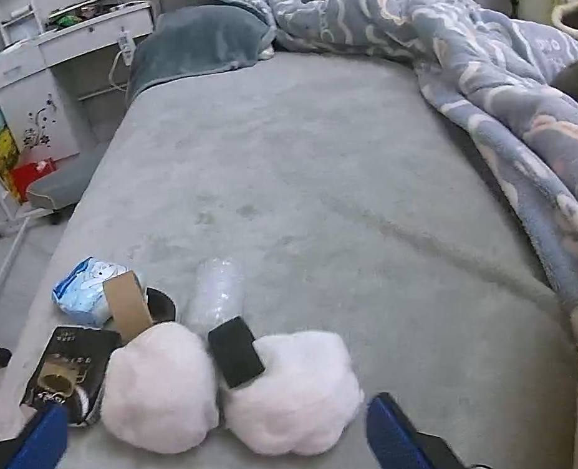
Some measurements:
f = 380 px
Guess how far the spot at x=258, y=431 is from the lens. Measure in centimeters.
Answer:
16.4 centimeters.
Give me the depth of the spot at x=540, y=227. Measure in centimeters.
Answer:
27.3 centimeters.
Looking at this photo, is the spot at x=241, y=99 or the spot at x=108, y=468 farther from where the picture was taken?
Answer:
The spot at x=241, y=99.
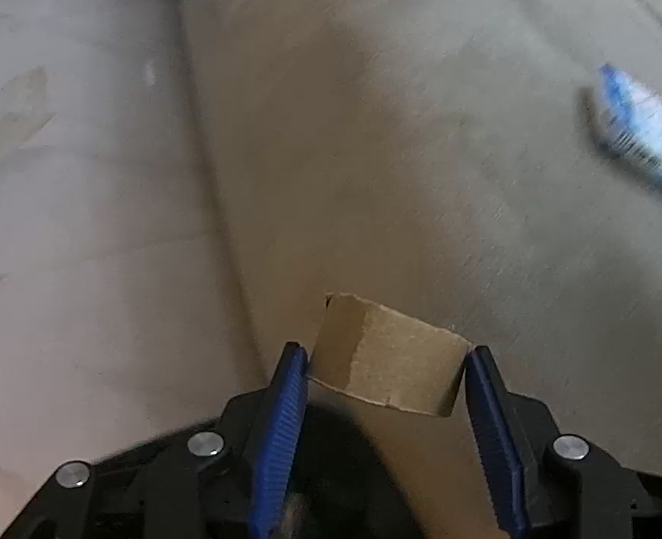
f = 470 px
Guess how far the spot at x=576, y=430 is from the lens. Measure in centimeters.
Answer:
14.9 centimeters.
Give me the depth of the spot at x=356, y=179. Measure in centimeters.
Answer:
22.9 centimeters.
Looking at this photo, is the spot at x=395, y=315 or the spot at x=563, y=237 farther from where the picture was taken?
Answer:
The spot at x=563, y=237.
